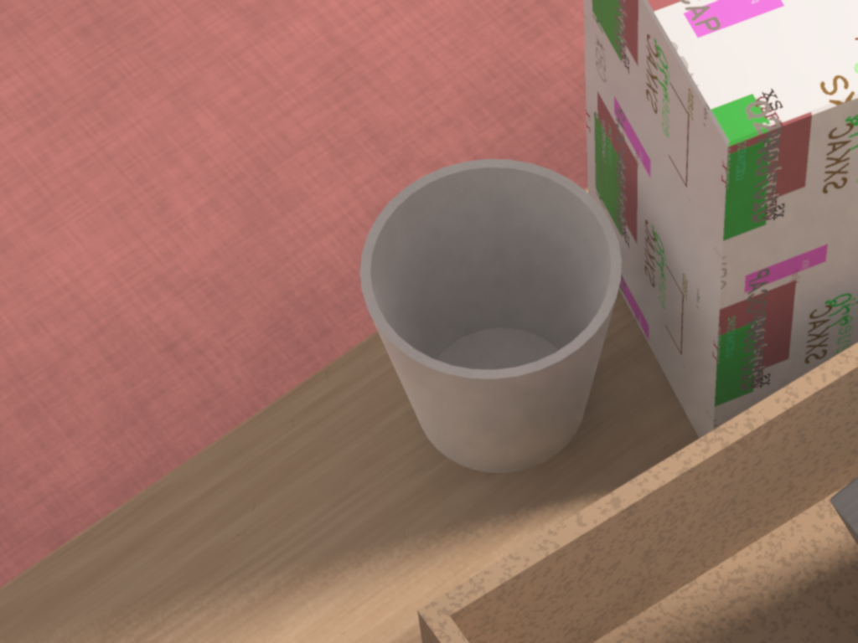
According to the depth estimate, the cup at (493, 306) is 34.0 inches from the camera.
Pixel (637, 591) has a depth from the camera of 31.7 inches.
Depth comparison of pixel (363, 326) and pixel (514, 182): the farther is pixel (363, 326).
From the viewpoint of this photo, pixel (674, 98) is 29.0 inches away.
